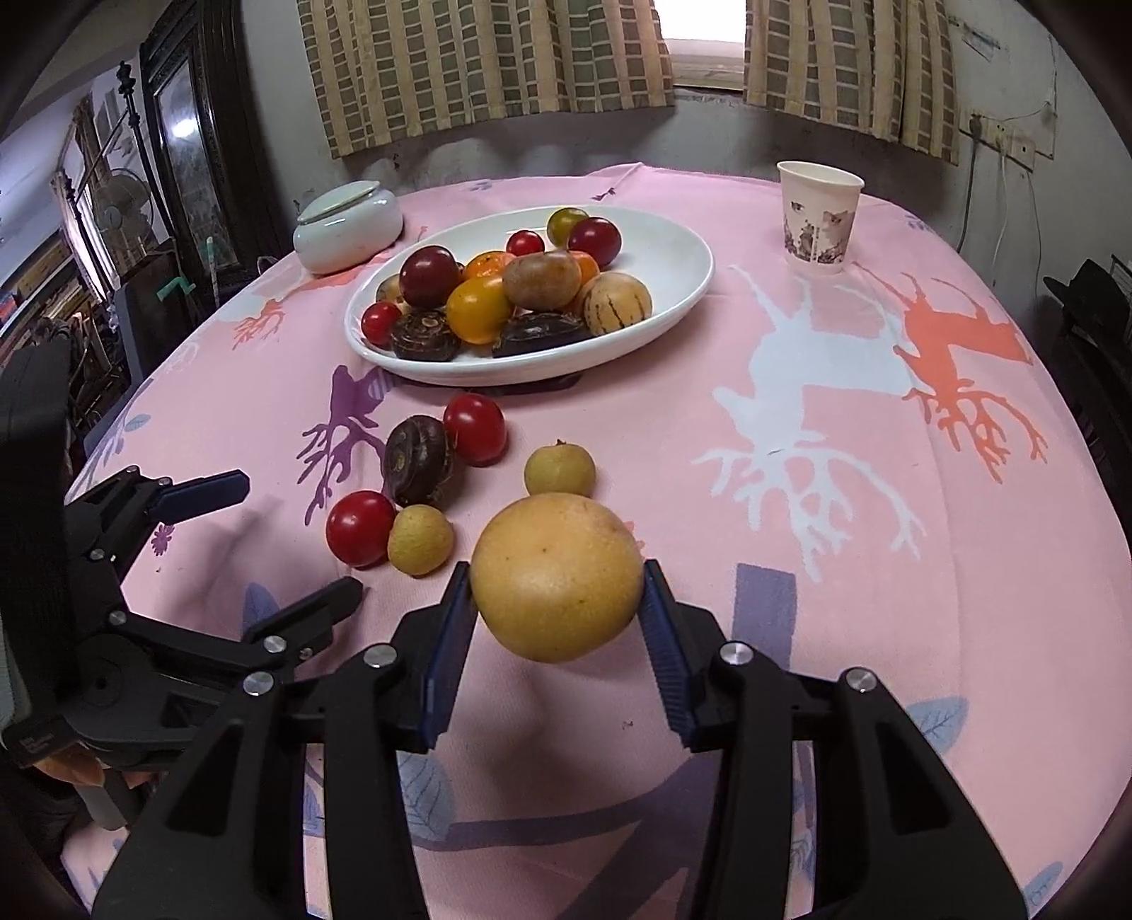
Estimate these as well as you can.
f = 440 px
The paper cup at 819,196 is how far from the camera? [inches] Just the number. 9.1
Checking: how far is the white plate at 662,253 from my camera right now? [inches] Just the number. 11.6
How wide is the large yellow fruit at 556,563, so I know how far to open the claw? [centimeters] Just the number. 4.2
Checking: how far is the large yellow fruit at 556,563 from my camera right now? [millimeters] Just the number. 98
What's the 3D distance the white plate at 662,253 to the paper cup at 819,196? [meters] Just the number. 0.133
